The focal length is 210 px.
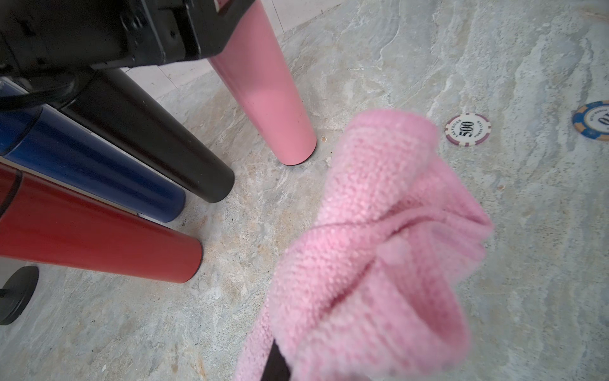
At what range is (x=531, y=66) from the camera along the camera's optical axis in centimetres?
23.8

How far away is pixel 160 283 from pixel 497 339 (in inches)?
15.80

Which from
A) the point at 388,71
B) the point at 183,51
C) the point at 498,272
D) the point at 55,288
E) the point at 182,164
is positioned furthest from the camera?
the point at 55,288

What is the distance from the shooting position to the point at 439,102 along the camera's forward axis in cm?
26.3

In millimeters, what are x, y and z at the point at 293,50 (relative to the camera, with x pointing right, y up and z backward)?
(-2, 286, -430)

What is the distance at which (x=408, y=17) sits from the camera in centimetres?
34.0

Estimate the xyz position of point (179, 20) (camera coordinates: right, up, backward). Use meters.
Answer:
(-0.067, 0.098, -0.124)

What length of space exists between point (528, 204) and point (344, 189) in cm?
23.3

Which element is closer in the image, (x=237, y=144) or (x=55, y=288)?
(x=237, y=144)

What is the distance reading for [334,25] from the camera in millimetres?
408

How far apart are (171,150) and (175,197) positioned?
12.5cm

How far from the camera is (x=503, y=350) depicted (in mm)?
164

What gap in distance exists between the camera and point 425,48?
303mm

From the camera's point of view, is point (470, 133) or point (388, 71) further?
point (388, 71)

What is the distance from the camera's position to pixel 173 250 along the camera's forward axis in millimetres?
279

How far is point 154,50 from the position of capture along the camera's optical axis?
0.120 metres

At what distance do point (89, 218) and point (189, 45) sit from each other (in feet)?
0.591
